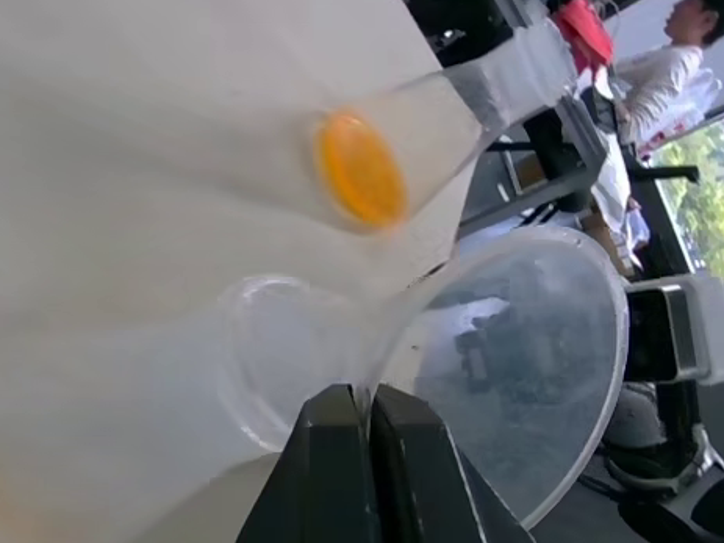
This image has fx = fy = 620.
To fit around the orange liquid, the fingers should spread 45 mm.
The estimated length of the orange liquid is 78 mm.
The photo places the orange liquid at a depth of 376 mm.
